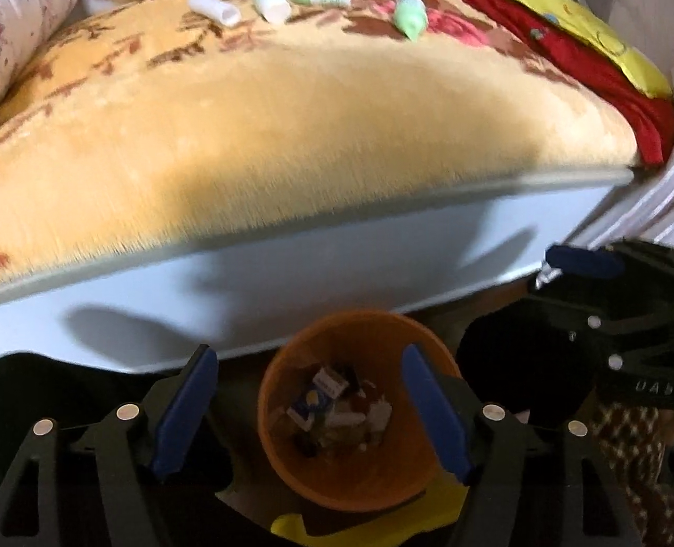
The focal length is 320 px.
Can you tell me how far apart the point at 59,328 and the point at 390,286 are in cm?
45.3

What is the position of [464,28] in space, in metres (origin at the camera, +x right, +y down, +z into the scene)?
(0.238, -0.431, 0.410)

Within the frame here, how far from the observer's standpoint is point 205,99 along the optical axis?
0.171 m

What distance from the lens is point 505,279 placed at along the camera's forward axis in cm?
67.4

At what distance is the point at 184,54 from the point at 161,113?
15.4 cm

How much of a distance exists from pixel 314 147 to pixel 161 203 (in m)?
0.095

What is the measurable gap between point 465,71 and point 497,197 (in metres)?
0.124

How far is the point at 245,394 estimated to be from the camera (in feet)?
1.772

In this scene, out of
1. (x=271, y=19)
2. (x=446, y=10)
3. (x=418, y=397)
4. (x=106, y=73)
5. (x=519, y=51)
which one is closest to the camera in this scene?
(x=418, y=397)

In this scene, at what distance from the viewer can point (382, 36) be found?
13.00 inches

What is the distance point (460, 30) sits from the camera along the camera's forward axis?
1.298ft

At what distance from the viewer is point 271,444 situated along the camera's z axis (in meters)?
0.294

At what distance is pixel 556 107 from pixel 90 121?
1.324ft

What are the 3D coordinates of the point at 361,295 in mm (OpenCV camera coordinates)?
(36, 32, 462)

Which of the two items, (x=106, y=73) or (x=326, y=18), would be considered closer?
(x=106, y=73)

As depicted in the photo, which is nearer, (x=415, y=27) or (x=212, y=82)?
(x=212, y=82)

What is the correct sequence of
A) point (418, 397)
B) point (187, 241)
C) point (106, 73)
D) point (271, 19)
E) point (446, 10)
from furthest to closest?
point (446, 10) → point (271, 19) → point (106, 73) → point (187, 241) → point (418, 397)

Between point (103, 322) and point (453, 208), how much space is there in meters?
0.410

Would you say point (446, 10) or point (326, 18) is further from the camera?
point (446, 10)

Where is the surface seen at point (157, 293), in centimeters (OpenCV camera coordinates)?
(-17.7, 2.0, 28.2)

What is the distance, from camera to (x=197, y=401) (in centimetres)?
8.7

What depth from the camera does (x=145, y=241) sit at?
0.167m

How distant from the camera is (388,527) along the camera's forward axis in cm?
30.5
